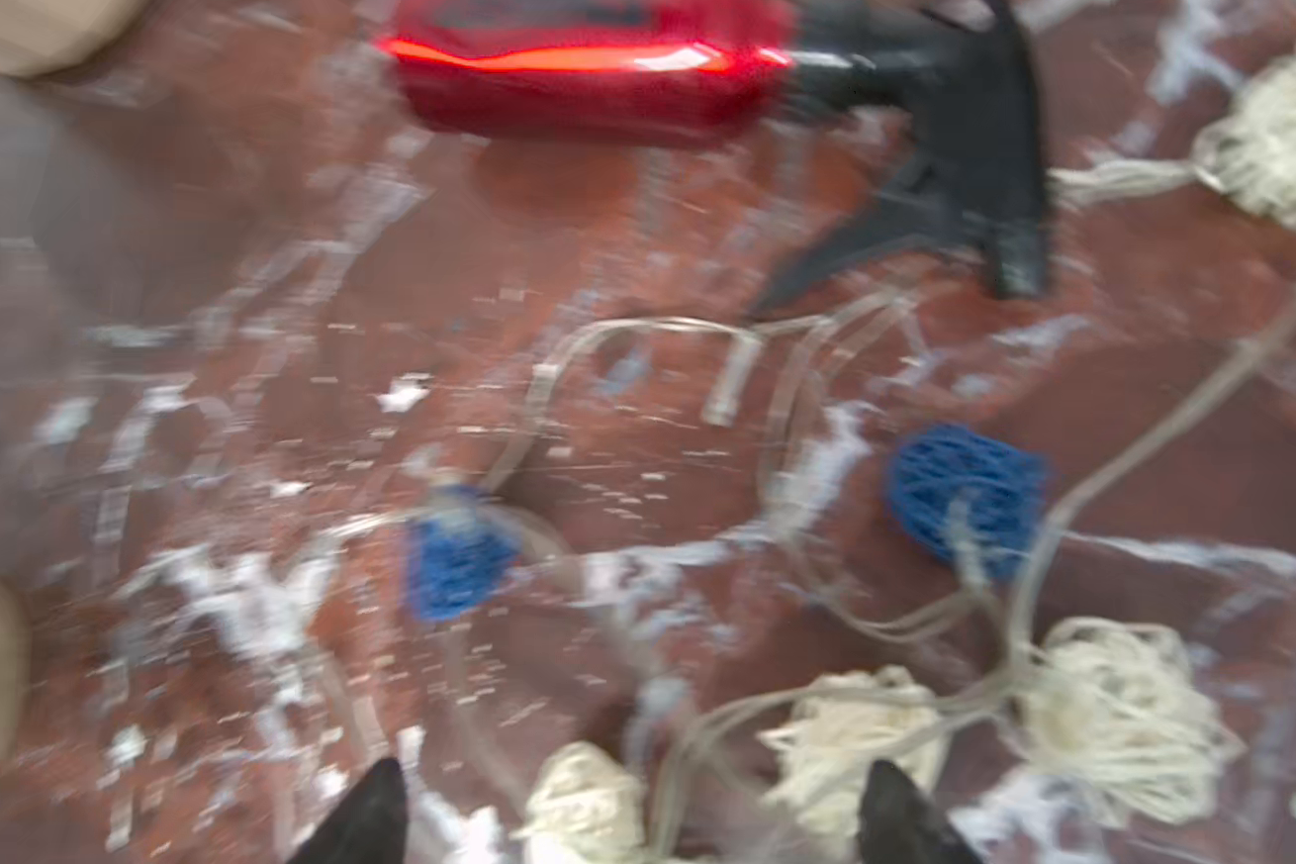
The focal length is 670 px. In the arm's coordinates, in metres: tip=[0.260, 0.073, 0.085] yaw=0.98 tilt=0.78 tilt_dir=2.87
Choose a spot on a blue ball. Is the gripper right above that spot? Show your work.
Blue ball: at (950, 462)
Spot straight below the gripper: (728, 708)
Error right in the image ≈ 0.058 m
Error up in the image ≈ 0.054 m
Image right, in the arm's axes = (cos(yaw), sin(yaw)) = (cos(0.98), sin(0.98)) = (0.557, 0.830)
Image up, in the arm's axes = (-sin(yaw), cos(yaw)) = (-0.830, 0.557)
Move = error right × image right + error up × image up = 0.058 × (0.557, 0.830) + 0.054 × (-0.830, 0.557) = (-0.013, 0.078) m
Goal = tip + move = (0.260, 0.073) + (-0.013, 0.078) = (0.247, 0.151) m
Distance to move = √((-0.013)² + 0.078²) = 0.079 m
Lined up (within 0.02 m)? 0.079 ≥ 0.02, so no
